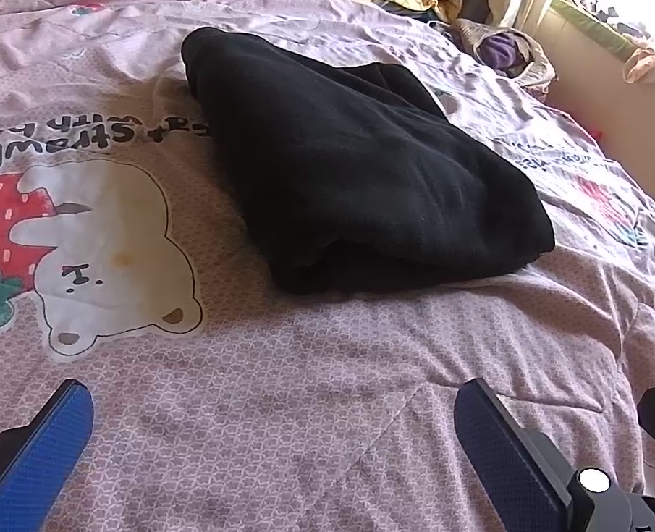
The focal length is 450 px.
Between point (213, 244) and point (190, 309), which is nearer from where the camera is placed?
point (190, 309)

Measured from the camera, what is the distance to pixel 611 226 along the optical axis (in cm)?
41.5

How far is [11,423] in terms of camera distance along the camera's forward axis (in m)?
0.12

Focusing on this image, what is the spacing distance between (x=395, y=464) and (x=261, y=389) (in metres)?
0.06

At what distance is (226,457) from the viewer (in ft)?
0.49

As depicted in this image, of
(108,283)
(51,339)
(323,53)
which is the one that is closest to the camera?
(51,339)

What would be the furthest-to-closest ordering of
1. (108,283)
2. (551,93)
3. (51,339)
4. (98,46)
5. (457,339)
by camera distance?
(551,93) → (98,46) → (457,339) → (108,283) → (51,339)

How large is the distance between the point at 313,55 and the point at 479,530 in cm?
50.4

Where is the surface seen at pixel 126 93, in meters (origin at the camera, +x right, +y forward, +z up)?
(-0.161, 0.318, 0.142)

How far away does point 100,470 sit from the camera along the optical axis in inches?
5.04

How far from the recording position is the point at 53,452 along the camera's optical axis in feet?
0.26

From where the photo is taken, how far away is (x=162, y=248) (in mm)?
216

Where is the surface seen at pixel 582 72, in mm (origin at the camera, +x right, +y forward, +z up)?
(1102, 1535, 800)

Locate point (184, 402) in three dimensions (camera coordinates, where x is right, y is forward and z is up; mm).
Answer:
(-53, 158, -52)

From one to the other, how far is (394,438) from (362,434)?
15 millimetres

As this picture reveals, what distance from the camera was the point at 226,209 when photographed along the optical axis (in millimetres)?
246

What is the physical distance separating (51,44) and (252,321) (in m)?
0.40

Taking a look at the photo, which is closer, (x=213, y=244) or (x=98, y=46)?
(x=213, y=244)

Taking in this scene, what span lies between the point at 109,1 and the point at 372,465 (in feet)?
2.08

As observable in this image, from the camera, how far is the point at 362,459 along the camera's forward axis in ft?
0.55

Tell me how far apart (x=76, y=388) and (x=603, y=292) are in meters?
0.32

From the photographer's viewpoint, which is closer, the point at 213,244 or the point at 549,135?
the point at 213,244

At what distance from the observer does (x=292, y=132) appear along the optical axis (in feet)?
0.70
